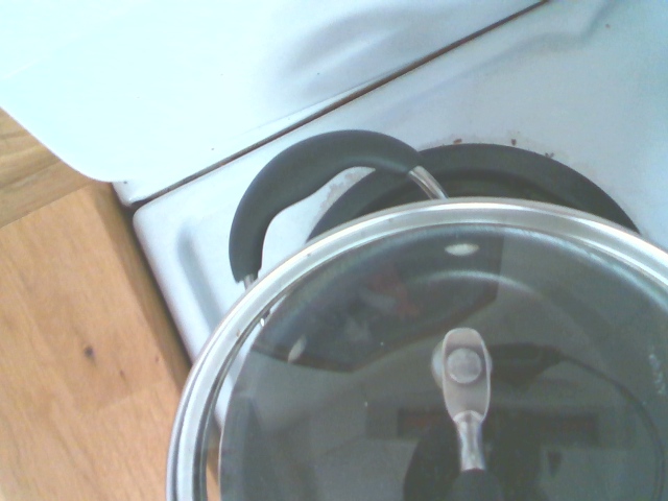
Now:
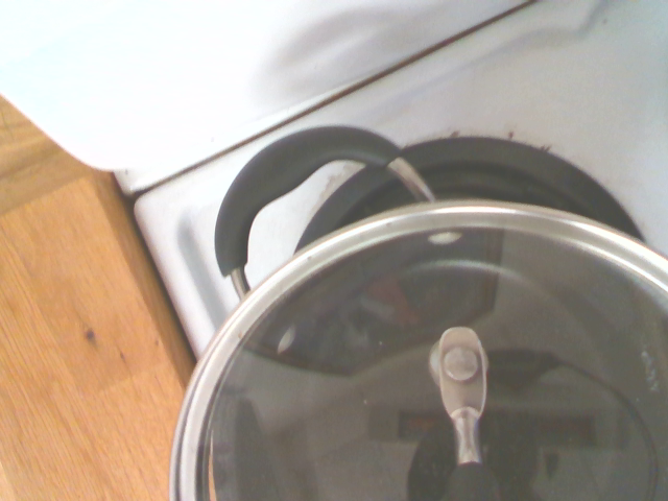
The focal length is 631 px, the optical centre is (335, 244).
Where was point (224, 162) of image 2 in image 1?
[225, 171]
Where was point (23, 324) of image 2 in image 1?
[20, 340]
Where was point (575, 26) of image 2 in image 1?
[578, 31]
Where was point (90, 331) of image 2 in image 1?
[89, 347]
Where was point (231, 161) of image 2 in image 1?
[232, 170]
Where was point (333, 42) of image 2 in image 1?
[335, 49]
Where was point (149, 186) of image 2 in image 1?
[149, 197]
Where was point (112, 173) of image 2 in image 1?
[110, 184]
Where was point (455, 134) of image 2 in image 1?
[458, 141]
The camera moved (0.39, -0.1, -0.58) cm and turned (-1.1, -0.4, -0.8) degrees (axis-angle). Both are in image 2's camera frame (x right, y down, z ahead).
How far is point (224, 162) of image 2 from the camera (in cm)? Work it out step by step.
In image 1: (225, 171)
Lens distortion: small
Without the rotation = (225, 171) rotated by (1.1, 0.4, 0.8) degrees = (230, 157)
Parallax in x = 230 - 224 = 6 px, too small to triangulate
Estimated depth ~ 33.8 cm
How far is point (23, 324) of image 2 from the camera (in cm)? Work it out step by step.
In image 1: (20, 340)
Lens distortion: small
Without the rotation = (20, 340) rotated by (1.1, 0.4, 0.8) degrees = (25, 323)
Parallax in x = 25 - 23 = 2 px, too small to triangulate
Estimated depth ~ 32.9 cm
